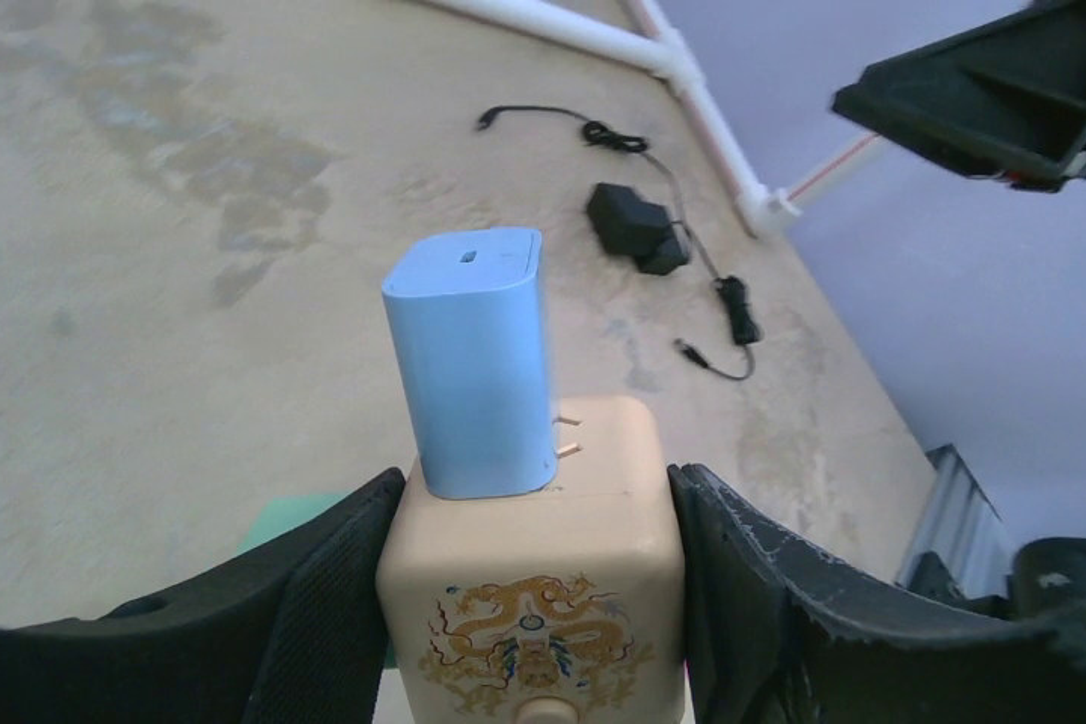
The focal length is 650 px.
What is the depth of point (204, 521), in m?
0.23
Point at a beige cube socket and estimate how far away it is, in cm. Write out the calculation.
Pixel: (533, 581)
Endpoints: (380, 560), (682, 560)
Size in the image = 682 - 380 = 302 px
Physical size ~ 5.3 cm
Distance = focal length * physical size / size in the image = 650 * 5.3 / 302 = 11.4 cm
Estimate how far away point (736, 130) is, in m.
0.74
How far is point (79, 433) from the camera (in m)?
0.22
